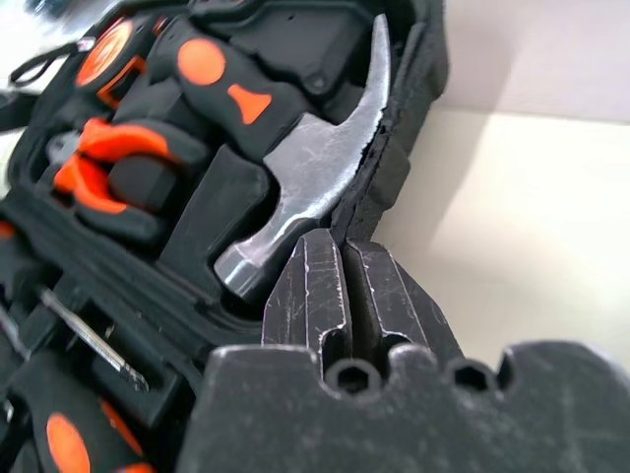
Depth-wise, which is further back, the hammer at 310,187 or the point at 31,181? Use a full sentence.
Between the hammer at 310,187 and the point at 31,181, the one lying at greater depth is the point at 31,181.
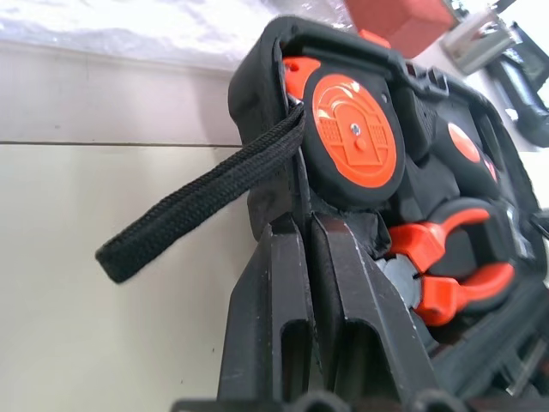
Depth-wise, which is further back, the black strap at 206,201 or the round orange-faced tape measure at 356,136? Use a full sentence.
Between the black strap at 206,201 and the round orange-faced tape measure at 356,136, the one lying at greater depth is the round orange-faced tape measure.
